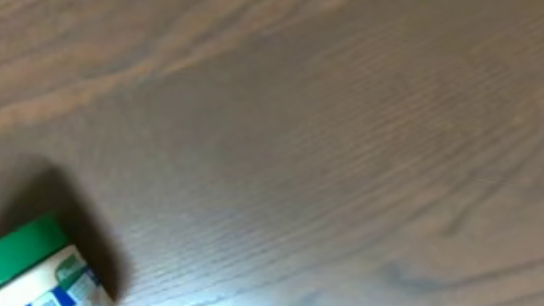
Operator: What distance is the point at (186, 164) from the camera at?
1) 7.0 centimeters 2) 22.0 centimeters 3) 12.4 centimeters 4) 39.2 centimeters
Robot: 4)
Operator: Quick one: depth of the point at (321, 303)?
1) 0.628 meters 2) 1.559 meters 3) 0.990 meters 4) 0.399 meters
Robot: 4)
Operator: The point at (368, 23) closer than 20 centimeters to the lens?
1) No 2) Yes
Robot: 1)
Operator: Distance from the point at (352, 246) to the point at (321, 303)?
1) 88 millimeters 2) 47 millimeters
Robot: 2)
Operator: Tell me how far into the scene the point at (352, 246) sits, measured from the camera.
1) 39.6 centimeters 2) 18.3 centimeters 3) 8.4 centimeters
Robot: 1)
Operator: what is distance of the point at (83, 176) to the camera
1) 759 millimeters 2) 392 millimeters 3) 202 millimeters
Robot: 2)
